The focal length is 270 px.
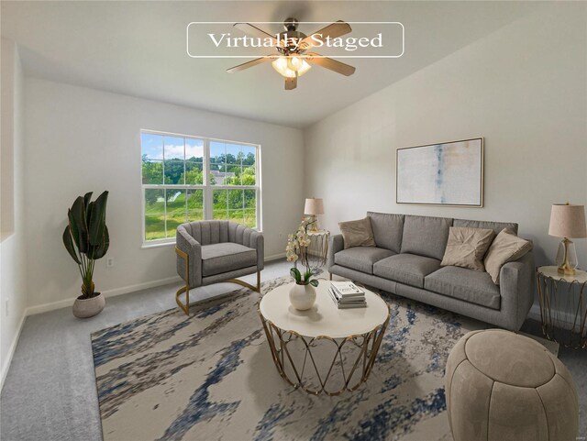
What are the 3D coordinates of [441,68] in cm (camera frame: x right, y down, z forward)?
(188, -193, 339)

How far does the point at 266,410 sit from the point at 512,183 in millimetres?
3279

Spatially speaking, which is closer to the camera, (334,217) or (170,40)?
(170,40)

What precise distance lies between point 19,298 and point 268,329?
2.51 meters

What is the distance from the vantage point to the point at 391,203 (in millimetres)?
4066

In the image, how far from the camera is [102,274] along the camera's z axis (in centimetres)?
326

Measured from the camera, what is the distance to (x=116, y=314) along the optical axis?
2832 millimetres

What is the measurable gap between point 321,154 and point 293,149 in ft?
1.90

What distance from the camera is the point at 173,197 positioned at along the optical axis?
3.90m

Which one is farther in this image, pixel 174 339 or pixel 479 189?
pixel 479 189

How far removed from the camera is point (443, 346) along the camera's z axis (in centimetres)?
223

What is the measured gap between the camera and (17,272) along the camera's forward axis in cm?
245

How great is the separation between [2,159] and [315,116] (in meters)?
4.08

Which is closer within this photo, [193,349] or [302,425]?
[302,425]

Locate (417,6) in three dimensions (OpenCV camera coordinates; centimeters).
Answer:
(112, -193, 242)

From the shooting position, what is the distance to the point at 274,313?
185 centimetres

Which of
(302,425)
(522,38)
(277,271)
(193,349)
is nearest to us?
(302,425)

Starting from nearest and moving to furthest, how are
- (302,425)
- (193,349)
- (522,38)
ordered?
1. (302,425)
2. (193,349)
3. (522,38)

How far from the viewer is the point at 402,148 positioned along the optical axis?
3.88 meters

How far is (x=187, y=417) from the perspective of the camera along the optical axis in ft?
5.09

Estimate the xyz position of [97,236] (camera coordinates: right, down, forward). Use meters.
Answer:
(-2.02, 0.16, 2.76)

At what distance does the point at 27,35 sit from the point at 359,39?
9.80 feet

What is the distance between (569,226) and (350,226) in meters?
2.18
